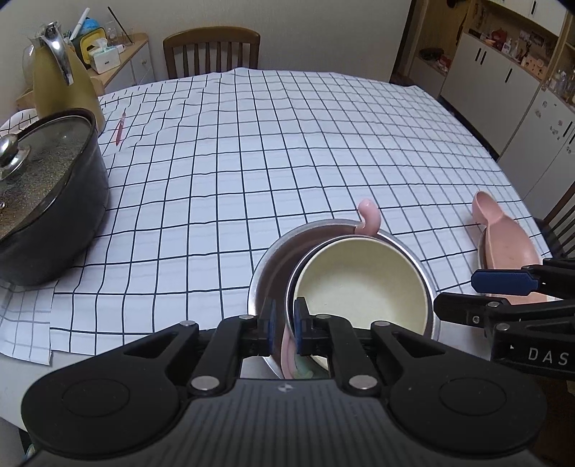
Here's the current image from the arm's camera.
(1) What's the range from the camera to the wooden chair seen at (212, 36)?
Solution: It's roughly 90.3 cm from the lens.
(2) The spot at (139, 51) — depth?
Solution: It's roughly 76.9 cm from the lens.
(3) Next: the spot at (136, 191) or the spot at (122, 45), which is closer to the camera?
Solution: The spot at (136, 191) is nearer.
(4) Guess how far the red pen seen at (119, 131) is from the lens.
Solution: 43.8 cm.
(5) Can you tell if the pink spoon handle seen at (369, 217) is closer to the camera than the pink gourd-shaped dish seen at (503, 244)? True or false?
Solution: true
